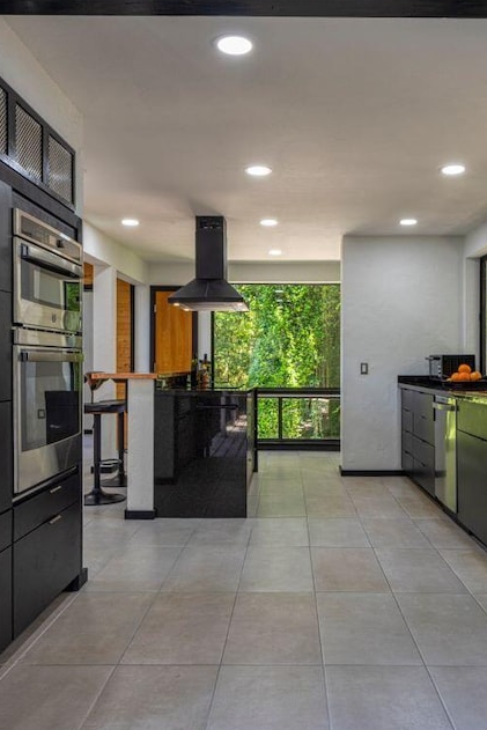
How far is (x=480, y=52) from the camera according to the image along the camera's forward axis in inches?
96.3

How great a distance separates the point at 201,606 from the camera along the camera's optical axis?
2.86 metres

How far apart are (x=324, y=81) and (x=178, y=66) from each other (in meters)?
0.68

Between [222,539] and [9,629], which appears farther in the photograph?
[222,539]

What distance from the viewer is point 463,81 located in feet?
8.91

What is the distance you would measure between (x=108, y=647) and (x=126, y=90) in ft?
8.30

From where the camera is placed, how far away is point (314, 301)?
8.36 meters

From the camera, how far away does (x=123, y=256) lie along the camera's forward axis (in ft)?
23.4

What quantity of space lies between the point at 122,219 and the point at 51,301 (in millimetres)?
3133

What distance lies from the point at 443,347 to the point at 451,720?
4.79m

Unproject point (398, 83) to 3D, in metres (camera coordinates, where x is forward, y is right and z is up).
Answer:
(2.74, 0.74, 1.33)

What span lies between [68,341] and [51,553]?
988 mm

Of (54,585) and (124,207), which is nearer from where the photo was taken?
(54,585)

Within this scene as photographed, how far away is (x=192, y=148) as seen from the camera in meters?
3.65

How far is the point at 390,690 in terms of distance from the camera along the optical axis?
2.07 metres

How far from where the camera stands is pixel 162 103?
302cm

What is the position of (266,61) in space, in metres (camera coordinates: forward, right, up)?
(2.57, 0.10, 1.33)

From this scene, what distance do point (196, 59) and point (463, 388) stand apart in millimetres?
3557

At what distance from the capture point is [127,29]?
2345 mm

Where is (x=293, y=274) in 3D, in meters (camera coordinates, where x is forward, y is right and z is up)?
(8.28, 0.71, 1.27)

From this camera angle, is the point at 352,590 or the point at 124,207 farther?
the point at 124,207

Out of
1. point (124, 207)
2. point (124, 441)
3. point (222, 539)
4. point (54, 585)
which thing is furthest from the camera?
point (124, 441)

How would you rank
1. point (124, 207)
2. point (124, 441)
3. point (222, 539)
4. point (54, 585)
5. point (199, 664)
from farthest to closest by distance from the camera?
point (124, 441), point (124, 207), point (222, 539), point (54, 585), point (199, 664)
